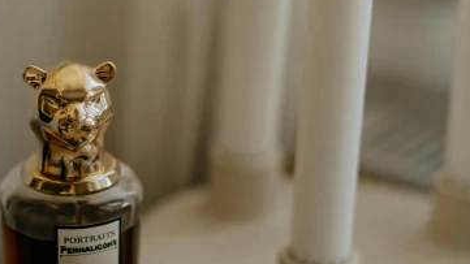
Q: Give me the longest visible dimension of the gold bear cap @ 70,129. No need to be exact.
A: 5 cm.
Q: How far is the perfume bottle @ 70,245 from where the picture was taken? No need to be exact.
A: Roughly 69 cm from the viewpoint.
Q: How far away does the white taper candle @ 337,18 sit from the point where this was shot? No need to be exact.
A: Roughly 69 cm.
